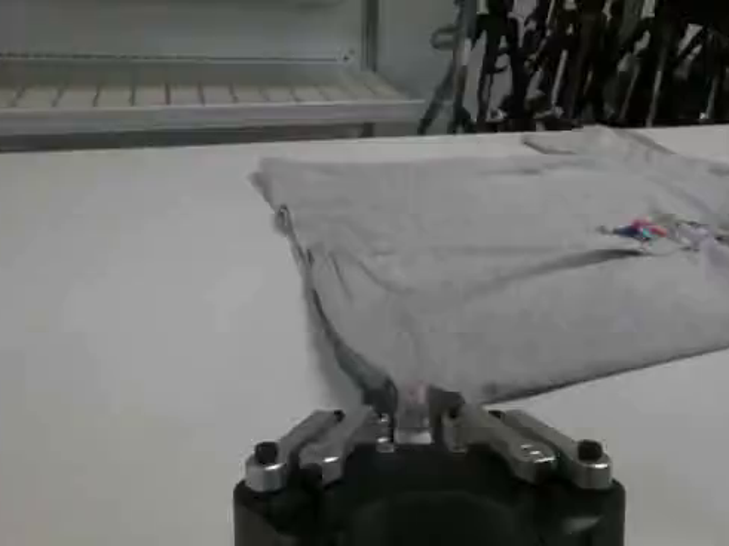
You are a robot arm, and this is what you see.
How far is it from the spot at (504, 287) over to the spot at (492, 137)? I need it in cm. Roughly is fine. Answer: 36 centimeters.
How far is it from the spot at (616, 410) over to the spot at (662, 107)? I need it in cm. Roughly is fine. Answer: 142 centimeters.
How far is it from the spot at (184, 287) over to the spot at (517, 263)? I need it in cm. Roughly is fine. Answer: 23 centimeters.
What's the z-distance of the spot at (193, 488) from the camera? I need it in cm. Roughly is fine. Answer: 21 centimeters.
For this image, determine the depth of the spot at (504, 287). I need it in cm. Roughly is fine. Answer: 33 centimeters.
Is the spot at (662, 107) nearer the camera than the spot at (616, 410), or is it the reverse? Answer: The spot at (616, 410).
Is the spot at (517, 263) more than 70 centimeters from where the picture was taken? Yes or no? Answer: No.
